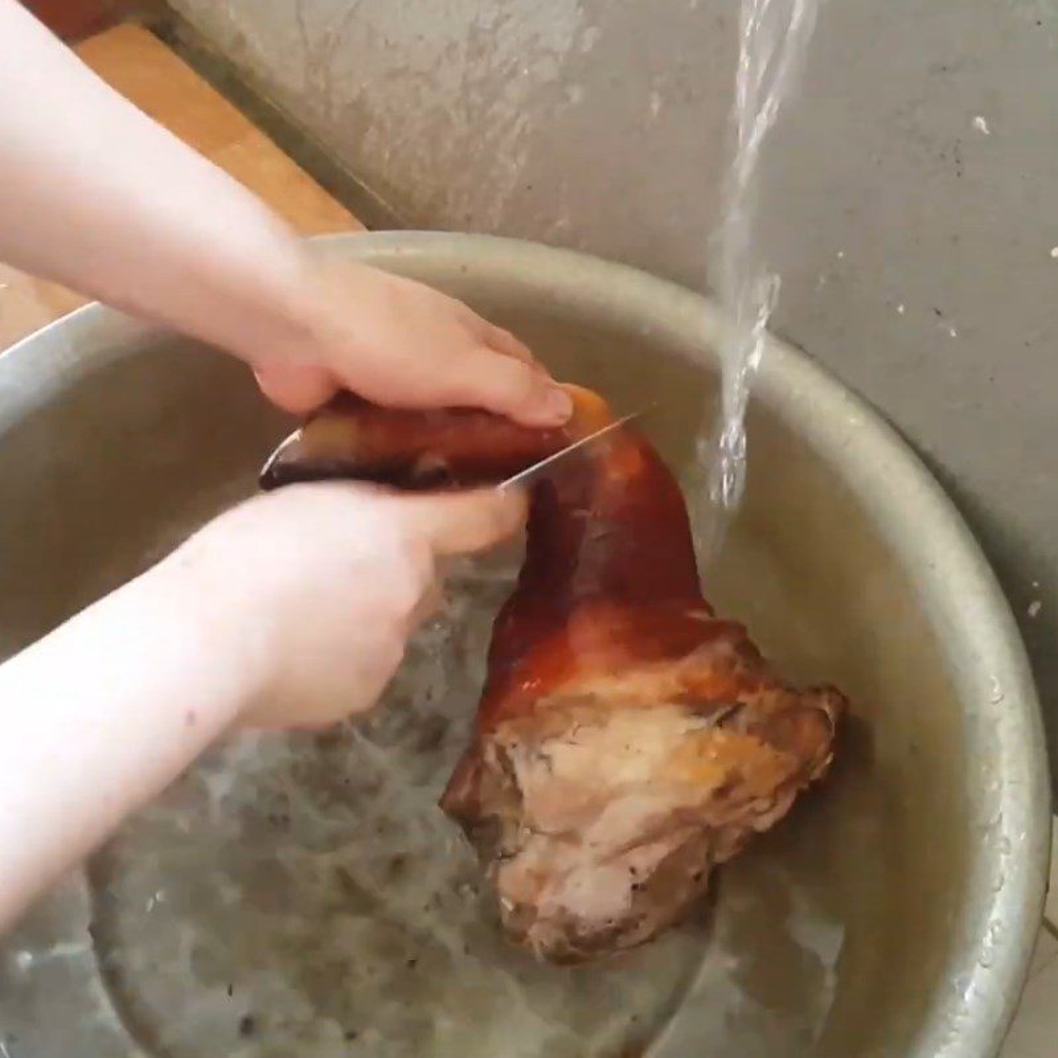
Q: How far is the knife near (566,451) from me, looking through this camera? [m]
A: ~1.033 metres
